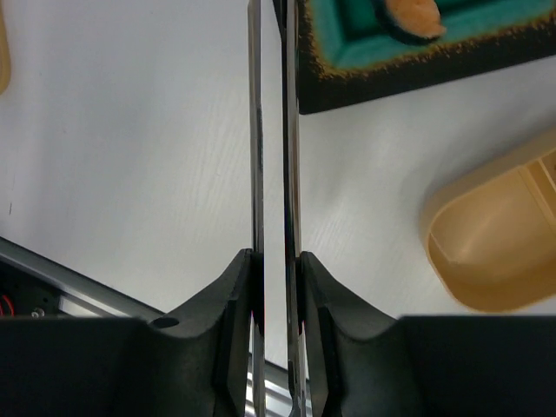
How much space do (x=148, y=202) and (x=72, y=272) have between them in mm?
145

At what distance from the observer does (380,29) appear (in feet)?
0.78

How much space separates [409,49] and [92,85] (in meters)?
0.27

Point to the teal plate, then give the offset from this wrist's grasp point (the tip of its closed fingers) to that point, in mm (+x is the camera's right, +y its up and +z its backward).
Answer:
[373, 74], offset (68, 119, -94)

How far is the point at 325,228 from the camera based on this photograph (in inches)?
12.05

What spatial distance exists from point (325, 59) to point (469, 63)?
0.321 feet

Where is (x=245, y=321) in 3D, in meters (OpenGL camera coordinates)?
(-0.011, -0.033, -0.104)

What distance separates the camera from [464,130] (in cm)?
25.8

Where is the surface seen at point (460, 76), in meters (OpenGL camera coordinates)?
(0.124, 0.094, -0.234)

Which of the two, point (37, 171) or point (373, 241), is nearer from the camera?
point (373, 241)

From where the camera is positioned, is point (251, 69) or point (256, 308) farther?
point (251, 69)

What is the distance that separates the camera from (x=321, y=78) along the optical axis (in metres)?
0.25

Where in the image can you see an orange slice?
(417,10)

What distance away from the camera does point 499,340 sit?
3.3cm

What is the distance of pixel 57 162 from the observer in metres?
0.34

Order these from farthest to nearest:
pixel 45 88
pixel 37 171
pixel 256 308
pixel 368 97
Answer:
pixel 37 171, pixel 45 88, pixel 368 97, pixel 256 308

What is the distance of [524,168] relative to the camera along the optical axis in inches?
9.94

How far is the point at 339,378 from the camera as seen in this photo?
0.06m

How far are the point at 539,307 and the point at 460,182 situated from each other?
5.58 inches
